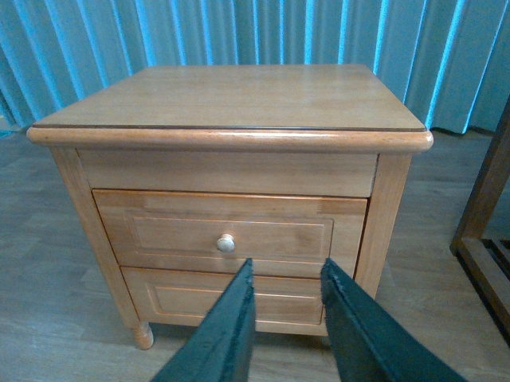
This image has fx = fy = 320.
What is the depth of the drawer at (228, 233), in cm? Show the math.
True span ≈ 36.4 cm
Edge pixels: (106, 230), (359, 238)
Span in pixels = sqrt((359 - 106)^2 + (238 - 230)^2) = 253 px
Depth = focal length * true span / span in pixels = 320 * 36.4 / 253 = 46.0 cm
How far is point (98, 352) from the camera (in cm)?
65.5
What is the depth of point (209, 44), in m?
1.464
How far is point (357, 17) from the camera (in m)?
1.328
